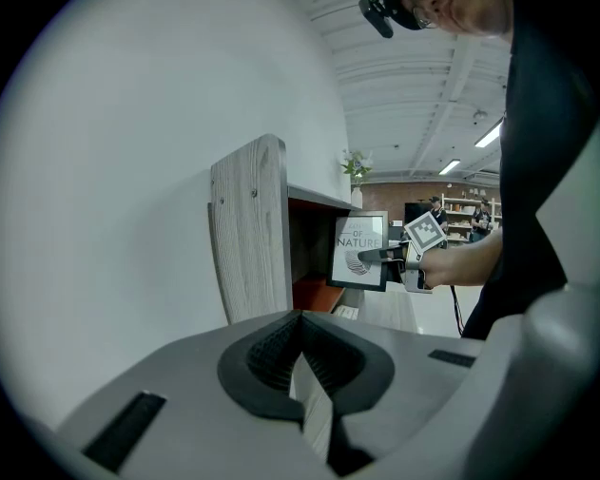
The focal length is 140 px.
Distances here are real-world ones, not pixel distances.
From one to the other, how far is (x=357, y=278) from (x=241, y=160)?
0.35 metres

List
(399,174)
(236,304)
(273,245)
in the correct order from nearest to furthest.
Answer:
(273,245) → (236,304) → (399,174)

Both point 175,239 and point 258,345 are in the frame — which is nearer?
point 258,345

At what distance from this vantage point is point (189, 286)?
0.533ft

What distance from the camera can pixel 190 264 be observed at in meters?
0.17

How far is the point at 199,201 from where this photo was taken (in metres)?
0.17

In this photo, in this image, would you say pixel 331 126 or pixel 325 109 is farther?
pixel 331 126

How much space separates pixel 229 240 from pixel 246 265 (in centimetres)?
4.0

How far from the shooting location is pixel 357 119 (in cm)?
196.1

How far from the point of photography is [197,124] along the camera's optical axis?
147 millimetres

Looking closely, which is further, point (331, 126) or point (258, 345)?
point (331, 126)

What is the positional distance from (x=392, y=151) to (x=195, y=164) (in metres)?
4.10

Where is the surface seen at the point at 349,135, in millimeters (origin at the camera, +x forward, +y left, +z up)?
(2465, -999, 2137)

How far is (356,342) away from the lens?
6.3 cm

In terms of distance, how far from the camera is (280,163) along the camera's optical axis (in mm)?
117

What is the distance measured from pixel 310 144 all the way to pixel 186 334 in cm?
57.0

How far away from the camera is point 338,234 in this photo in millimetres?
387

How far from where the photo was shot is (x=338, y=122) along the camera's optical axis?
2.385ft

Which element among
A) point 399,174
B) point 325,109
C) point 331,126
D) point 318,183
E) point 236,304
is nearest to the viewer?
point 236,304

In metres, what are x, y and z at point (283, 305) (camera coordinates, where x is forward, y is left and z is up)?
(0.138, 0.017, -0.067)

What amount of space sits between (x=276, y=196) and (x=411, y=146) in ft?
13.11

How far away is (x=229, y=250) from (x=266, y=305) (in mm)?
82

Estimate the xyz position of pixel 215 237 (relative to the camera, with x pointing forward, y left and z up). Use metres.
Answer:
(0.185, 0.118, 0.004)
